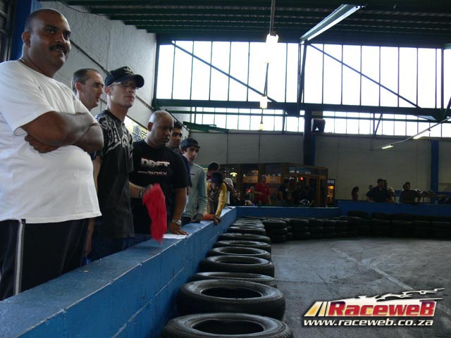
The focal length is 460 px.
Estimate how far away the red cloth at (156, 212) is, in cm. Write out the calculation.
Endpoints: (149, 186), (162, 238)
True span ≈ 31.0 cm
Apparent span = √((162 - 149)² + (238 - 186)²) = 54 px
Distance = focal length · true span / apparent span = 460 · 31.0 / 54 = 264.1 cm
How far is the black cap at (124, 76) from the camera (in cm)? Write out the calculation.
Endpoints: (105, 78), (144, 80)
True span ≈ 23.4 cm
Apparent span = √((144 - 105)² + (80 - 78)²) = 39 px
Distance = focal length · true span / apparent span = 460 · 23.4 / 39 = 276.0 cm
